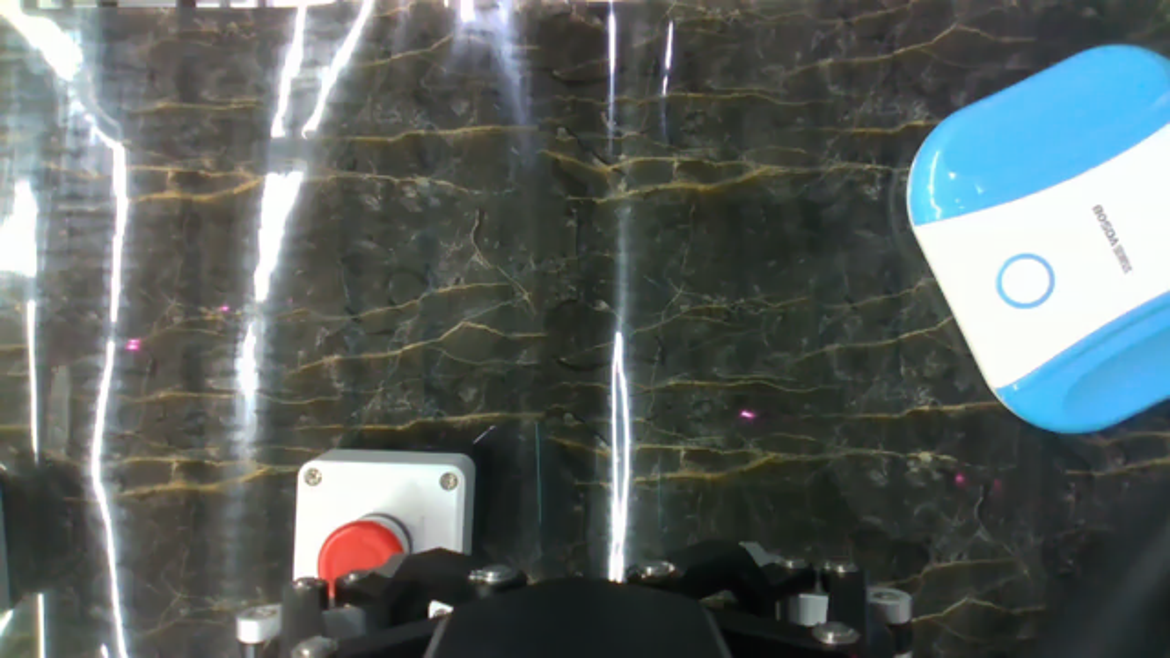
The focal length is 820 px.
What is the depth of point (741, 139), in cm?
42.4
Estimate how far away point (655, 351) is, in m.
0.42
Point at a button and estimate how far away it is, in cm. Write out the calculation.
Pixel: (1028, 280)
Endpoints: (997, 281), (1053, 281)
Span in the image = 1053 − 997 = 56 px
True span ≈ 2.6 cm
Distance = focal length × true span ÷ span in the image = 820 × 2.6 ÷ 56 = 38.1 cm
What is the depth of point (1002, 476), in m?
0.43
